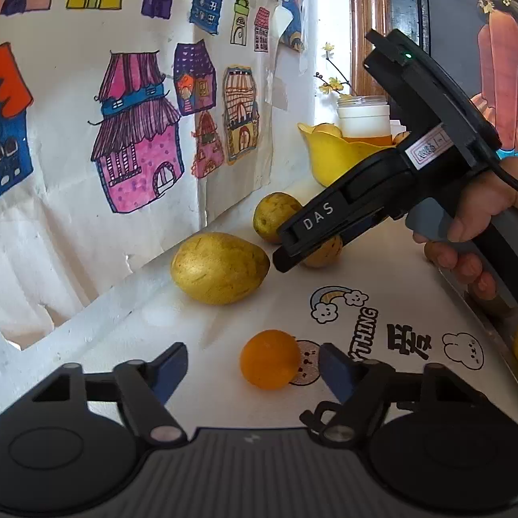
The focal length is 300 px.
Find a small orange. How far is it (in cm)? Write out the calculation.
Location: (270, 358)
Endpoints: (270, 330), (270, 389)
Apparent size = 389 - 330 = 59 px
Physical size ≈ 3.3 cm
Depth = focal length · physical size / apparent size = 300 · 3.3 / 59 = 16.8 cm
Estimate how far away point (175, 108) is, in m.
0.190
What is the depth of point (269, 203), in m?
0.282
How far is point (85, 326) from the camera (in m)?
0.176
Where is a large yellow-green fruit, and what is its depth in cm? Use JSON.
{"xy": [217, 268], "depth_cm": 19.7}
